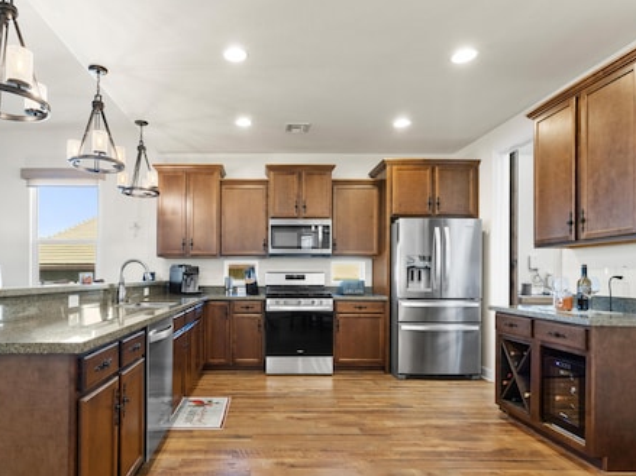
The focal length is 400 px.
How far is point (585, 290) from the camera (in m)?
2.673
